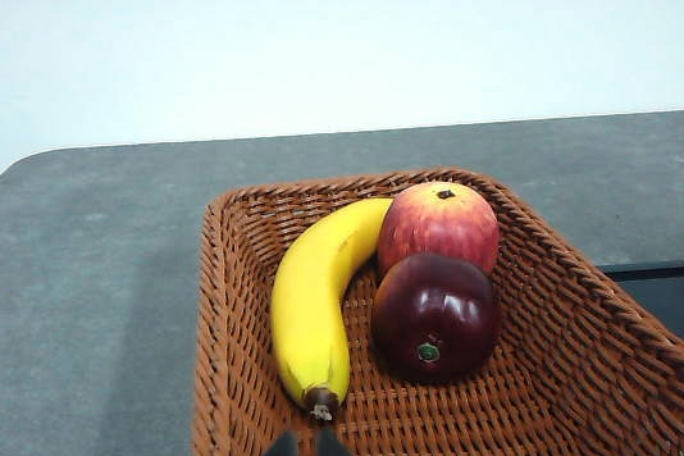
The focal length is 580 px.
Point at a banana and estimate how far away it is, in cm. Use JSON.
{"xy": [318, 265], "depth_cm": 32.3}
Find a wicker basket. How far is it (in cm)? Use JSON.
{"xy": [562, 455], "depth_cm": 25.5}
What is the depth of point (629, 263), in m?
0.411
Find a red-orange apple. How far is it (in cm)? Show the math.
Location: (443, 218)
Edge pixels: (381, 229), (498, 226)
Size in pixels = sqrt((498 - 381)^2 + (229 - 226)^2) = 117 px
Actual size ≈ 6.5 cm
Distance from the camera = focal length * actual size / size in pixels = 580 * 6.5 / 117 = 32.2 cm
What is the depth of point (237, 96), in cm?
67.3
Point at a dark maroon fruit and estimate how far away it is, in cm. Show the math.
Location: (434, 314)
Edge pixels: (374, 306), (497, 333)
Size in pixels = sqrt((497 - 374)^2 + (333 - 306)^2) = 126 px
Actual size ≈ 5.9 cm
Distance from the camera = focal length * actual size / size in pixels = 580 * 5.9 / 126 = 27.2 cm
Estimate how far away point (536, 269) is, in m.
0.313
